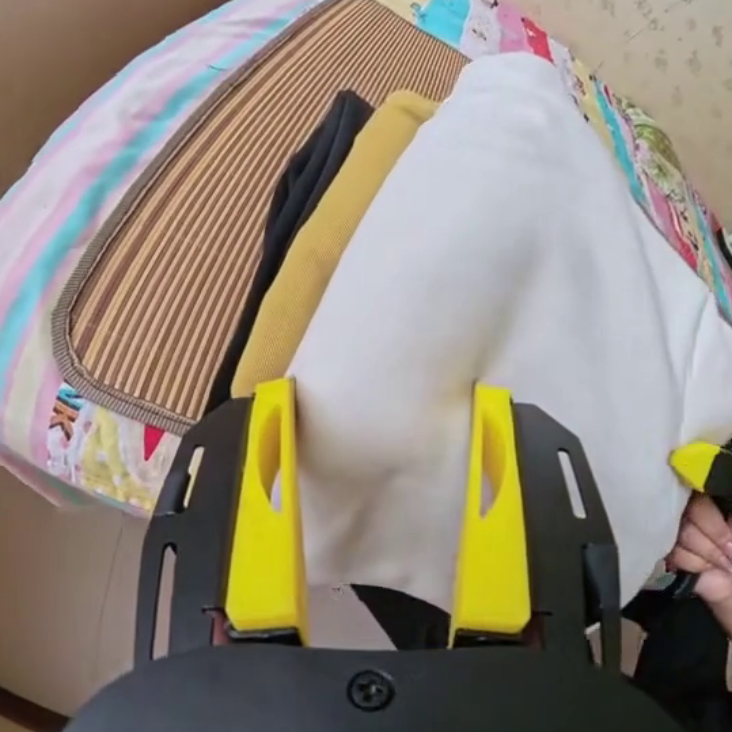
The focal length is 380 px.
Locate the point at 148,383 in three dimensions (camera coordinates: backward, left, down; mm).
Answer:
(-303, 189, 13)

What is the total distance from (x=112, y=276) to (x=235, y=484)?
330 mm

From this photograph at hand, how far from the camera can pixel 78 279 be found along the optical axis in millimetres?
298

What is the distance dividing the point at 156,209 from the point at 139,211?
0.061ft

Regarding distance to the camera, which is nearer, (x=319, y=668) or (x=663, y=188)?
(x=319, y=668)

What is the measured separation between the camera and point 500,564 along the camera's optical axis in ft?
0.219

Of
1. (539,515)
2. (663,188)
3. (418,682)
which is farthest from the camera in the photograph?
(663,188)

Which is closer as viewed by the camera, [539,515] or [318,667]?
[318,667]

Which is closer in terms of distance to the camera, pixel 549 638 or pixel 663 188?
pixel 549 638

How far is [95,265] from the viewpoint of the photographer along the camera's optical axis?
30.9 cm

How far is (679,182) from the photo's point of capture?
114.9 cm

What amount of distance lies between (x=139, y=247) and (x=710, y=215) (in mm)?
2291

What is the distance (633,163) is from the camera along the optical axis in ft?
3.391

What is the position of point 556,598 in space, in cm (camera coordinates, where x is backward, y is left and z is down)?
(-5.9, -3.6, 4.4)

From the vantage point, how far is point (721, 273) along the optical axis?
3.820 ft

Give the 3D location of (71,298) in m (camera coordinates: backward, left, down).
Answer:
(-0.292, 0.272, -0.066)

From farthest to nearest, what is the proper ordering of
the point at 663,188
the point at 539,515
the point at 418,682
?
the point at 663,188 → the point at 539,515 → the point at 418,682

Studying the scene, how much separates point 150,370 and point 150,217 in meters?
0.160

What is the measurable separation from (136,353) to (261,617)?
31.3 cm

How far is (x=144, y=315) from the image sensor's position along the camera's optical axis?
1.040 feet

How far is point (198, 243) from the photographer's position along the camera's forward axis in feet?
1.155

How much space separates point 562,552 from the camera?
67 mm
